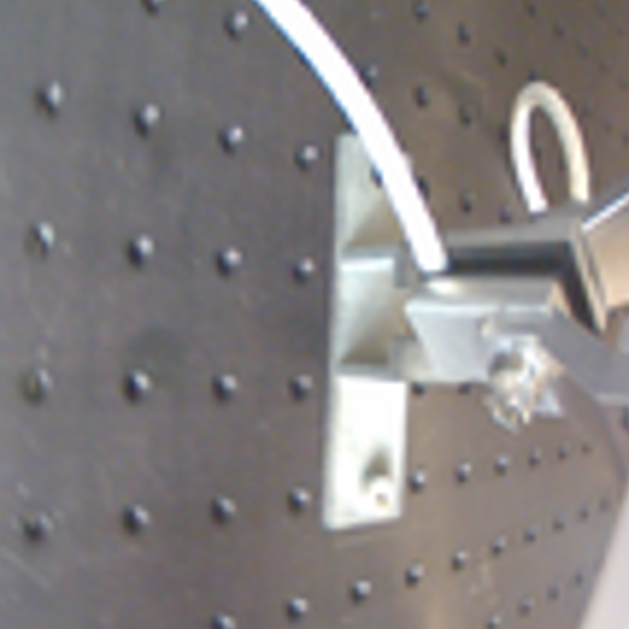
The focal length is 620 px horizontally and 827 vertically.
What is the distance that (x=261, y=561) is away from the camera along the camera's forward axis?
0.545 feet

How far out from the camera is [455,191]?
0.711 feet

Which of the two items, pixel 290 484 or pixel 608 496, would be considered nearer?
pixel 290 484

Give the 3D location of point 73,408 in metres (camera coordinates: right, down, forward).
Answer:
(-0.056, 0.016, 0.135)

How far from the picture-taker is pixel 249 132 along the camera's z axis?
0.164m

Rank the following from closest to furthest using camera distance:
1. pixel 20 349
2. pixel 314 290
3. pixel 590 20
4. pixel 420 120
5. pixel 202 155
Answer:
pixel 20 349 → pixel 202 155 → pixel 314 290 → pixel 420 120 → pixel 590 20

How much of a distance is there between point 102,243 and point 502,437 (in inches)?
6.45

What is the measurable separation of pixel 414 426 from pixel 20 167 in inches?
5.35

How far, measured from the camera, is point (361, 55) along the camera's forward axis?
7.47 inches

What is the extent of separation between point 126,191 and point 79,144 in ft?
0.047

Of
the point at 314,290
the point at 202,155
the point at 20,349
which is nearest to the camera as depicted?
the point at 20,349

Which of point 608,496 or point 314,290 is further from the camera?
point 608,496

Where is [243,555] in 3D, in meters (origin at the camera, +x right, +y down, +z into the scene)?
(-0.019, 0.049, 0.163)

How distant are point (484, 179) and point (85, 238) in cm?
15.2

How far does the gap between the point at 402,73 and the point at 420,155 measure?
0.072 ft

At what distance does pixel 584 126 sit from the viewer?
11.11 inches

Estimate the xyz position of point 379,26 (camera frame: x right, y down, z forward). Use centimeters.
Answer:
(2.1, -7.1, 19.5)

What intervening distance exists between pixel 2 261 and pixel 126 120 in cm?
4.0

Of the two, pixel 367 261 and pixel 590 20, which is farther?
pixel 590 20

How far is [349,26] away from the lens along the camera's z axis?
18.7cm

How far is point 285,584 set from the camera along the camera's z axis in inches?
6.73

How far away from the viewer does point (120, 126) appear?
0.142 m

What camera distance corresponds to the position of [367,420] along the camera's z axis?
0.186 m
